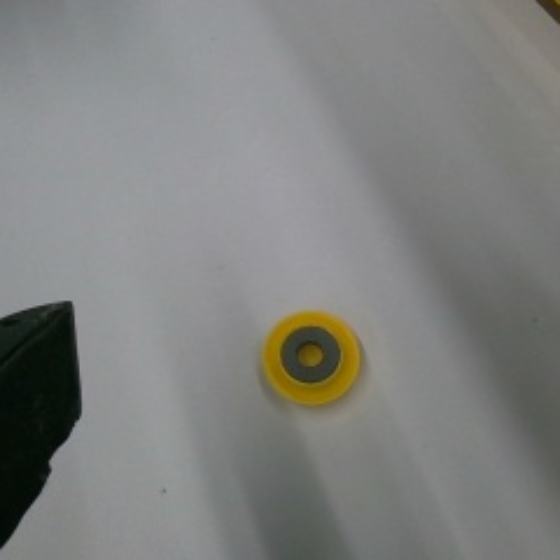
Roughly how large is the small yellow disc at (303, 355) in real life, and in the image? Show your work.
True size ~ 2.9 cm
Edge pixels: (264, 346), (357, 369)
Apparent size = sqrt((357 - 264)**2 + (369 - 346)**2) = 96 px
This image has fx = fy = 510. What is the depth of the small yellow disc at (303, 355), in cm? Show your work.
Distance = focal length * true size / apparent size = 510 * 2.9 / 96 = 15.4 cm
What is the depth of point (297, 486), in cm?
14.5
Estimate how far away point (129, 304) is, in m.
0.174
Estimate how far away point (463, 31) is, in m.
0.222
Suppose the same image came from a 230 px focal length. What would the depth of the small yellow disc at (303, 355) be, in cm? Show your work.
Distance = focal length * true size / apparent size = 230 * 2.9 / 96 = 6.9 cm
